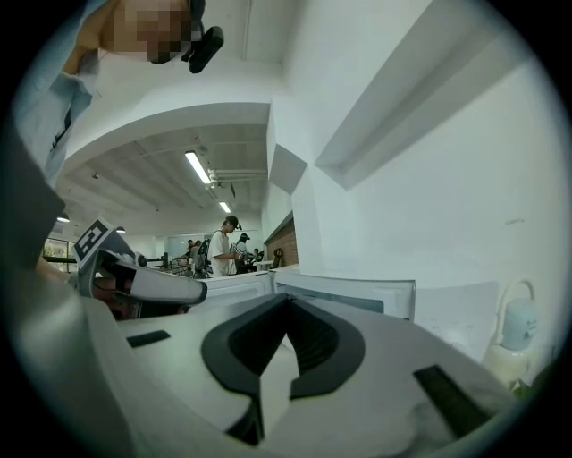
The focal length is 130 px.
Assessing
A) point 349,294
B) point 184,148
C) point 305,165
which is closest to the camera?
point 349,294

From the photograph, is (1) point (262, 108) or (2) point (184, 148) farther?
(2) point (184, 148)

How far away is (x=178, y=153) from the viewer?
7.169 ft

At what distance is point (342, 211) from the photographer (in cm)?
60.8

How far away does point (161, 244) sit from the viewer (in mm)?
3763

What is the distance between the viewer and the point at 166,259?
3.720 meters

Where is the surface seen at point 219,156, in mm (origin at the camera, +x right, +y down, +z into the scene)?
(-1388, -1411, 2431)

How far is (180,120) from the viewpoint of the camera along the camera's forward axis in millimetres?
730

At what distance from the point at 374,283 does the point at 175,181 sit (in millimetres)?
4570

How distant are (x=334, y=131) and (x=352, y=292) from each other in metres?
0.519

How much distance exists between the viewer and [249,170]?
2.699 m

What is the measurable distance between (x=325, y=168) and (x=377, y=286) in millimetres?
610

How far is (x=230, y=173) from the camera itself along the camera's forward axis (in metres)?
2.625

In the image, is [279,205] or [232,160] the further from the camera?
[232,160]

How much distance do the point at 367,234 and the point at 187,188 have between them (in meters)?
4.650

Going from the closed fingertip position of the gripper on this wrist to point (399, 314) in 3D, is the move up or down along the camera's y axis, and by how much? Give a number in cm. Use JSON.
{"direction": "down", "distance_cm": 6.5}

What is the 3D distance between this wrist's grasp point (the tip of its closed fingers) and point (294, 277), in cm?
20.3

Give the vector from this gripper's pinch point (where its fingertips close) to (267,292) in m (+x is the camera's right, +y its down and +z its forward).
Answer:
(-0.046, 0.131, 0.239)

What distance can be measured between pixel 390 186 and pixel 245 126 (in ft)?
7.634

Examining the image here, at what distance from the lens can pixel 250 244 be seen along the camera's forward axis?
433.2 centimetres

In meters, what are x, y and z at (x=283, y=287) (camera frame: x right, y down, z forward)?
(-0.010, 0.179, 0.371)

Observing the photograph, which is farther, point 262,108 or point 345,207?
point 262,108

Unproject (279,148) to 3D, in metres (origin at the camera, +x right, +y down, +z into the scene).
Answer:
(-0.040, -0.397, 0.644)

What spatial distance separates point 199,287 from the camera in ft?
0.333

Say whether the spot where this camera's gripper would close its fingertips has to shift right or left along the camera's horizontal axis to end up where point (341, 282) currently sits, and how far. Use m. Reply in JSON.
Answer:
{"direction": "right", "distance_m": 0.097}

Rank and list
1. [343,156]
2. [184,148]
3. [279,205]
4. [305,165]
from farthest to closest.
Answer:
1. [184,148]
2. [279,205]
3. [305,165]
4. [343,156]

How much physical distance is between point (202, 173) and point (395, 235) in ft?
10.414
